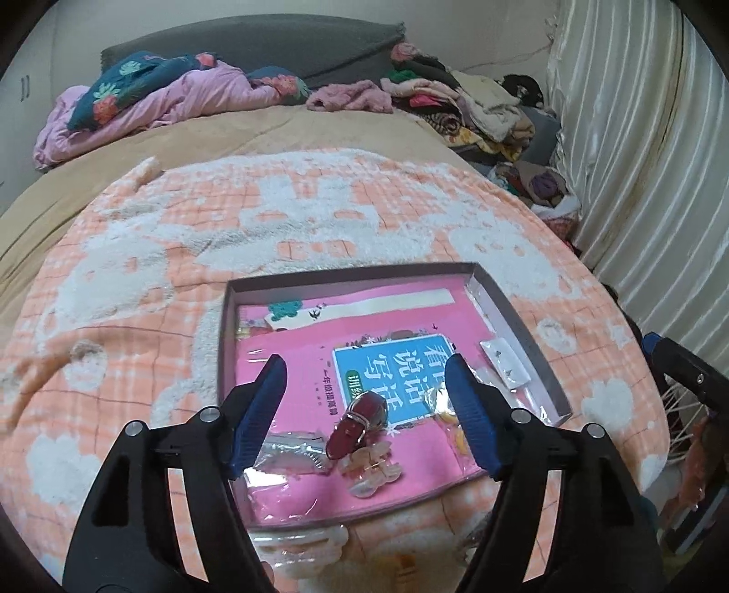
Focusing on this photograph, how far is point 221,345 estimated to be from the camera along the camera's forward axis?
213 millimetres

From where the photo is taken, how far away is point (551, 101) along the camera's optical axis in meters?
1.246

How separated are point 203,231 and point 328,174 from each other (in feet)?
0.983

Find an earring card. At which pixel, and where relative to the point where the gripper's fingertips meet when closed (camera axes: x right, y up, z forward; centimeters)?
(506, 363), offset (15.1, -4.2, 13.4)

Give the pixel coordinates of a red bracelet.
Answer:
[358,422]

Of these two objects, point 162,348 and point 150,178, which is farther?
point 150,178

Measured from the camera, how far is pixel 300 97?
111.3 centimetres

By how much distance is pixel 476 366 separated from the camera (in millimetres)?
272

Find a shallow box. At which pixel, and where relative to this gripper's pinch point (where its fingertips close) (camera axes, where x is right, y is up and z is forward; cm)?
[515, 322], offset (17.5, -0.1, 16.0)

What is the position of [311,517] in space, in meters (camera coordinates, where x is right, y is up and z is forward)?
(-0.039, -0.169, 0.156)

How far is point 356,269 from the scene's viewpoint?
1.001 feet

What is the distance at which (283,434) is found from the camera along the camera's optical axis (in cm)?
18.5

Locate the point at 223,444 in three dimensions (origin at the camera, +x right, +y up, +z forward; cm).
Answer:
(-3.8, -4.2, 6.1)

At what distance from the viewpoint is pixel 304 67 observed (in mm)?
1340

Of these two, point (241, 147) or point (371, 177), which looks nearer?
point (371, 177)

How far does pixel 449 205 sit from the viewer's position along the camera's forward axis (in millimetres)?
541

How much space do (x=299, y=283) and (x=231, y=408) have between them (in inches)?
8.80

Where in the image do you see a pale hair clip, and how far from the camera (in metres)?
(372, 470), 0.169 metres

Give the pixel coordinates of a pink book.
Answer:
[292, 361]

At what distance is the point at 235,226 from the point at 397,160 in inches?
19.23

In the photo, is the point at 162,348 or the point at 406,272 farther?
the point at 406,272

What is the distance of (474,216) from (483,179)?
0.200 meters
